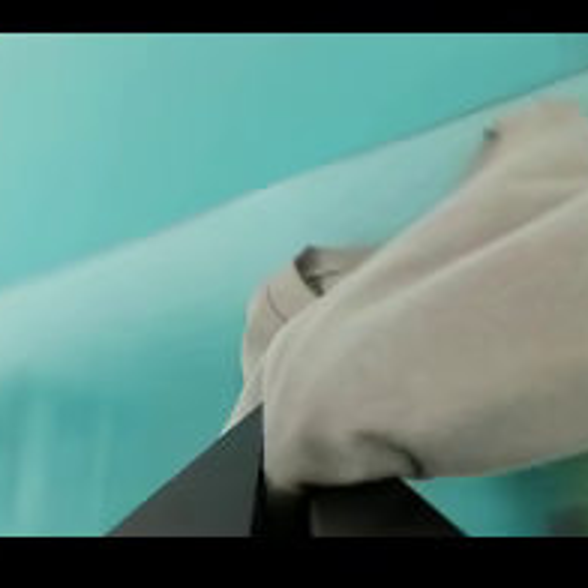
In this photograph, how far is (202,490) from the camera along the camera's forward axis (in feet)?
0.38

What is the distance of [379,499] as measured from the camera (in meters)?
0.11

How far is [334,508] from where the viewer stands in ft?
0.38

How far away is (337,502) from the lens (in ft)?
0.38

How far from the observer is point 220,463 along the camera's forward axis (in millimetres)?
129

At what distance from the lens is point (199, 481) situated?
12.0cm

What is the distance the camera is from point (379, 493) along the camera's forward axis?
0.12m
